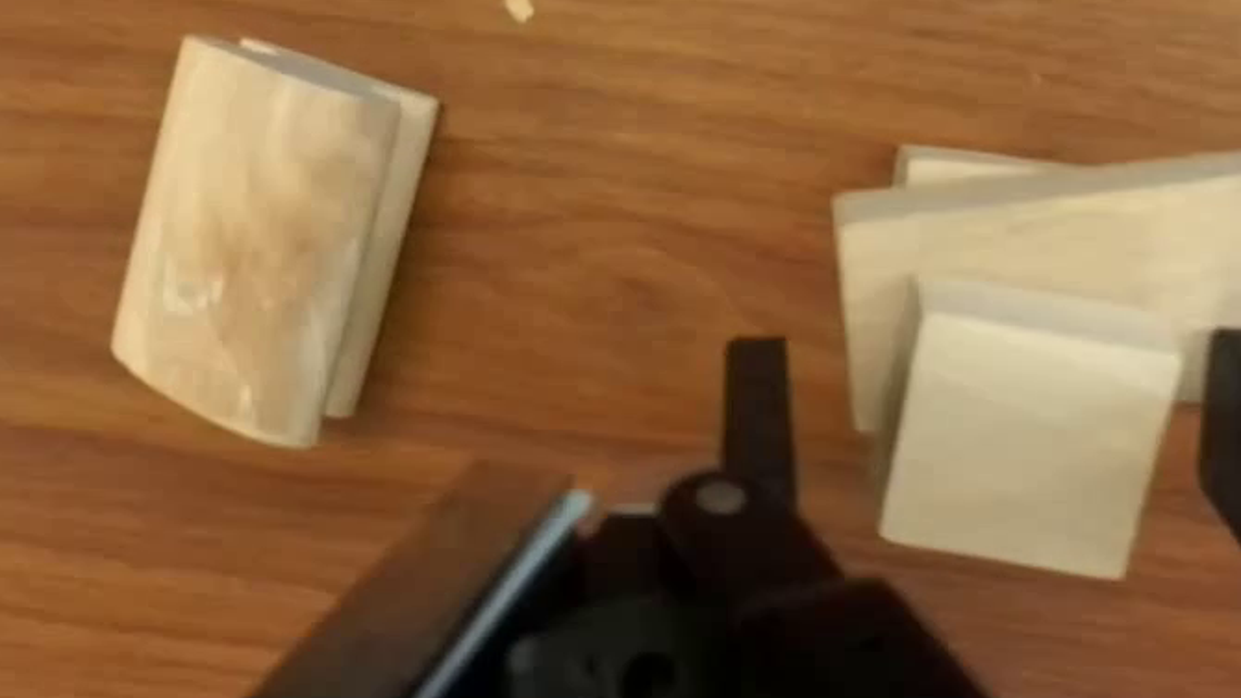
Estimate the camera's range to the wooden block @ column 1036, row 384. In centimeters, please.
18.0 centimeters.

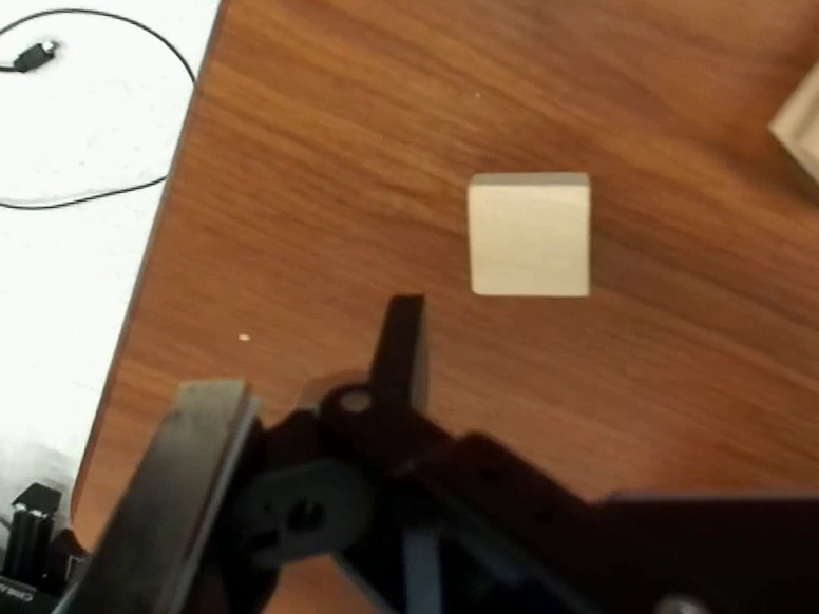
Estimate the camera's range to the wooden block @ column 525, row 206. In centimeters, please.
18.0 centimeters.

